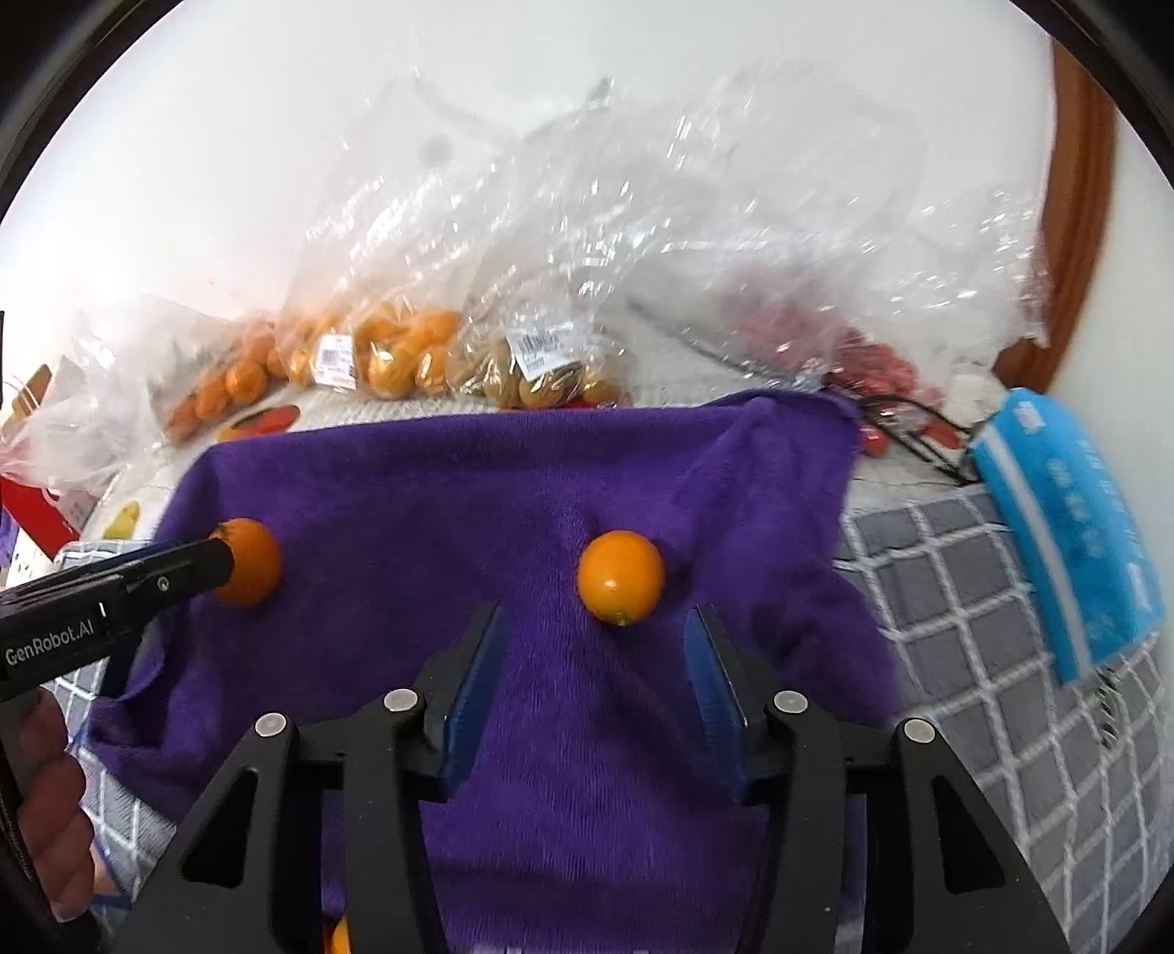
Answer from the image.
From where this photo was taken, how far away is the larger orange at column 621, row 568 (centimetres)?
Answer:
~15.6cm.
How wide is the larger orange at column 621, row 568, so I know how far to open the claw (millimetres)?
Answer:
~31mm.
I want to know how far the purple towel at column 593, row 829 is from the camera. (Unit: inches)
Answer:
~4.7in.
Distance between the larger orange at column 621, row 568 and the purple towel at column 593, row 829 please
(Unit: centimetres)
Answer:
~9.2cm.
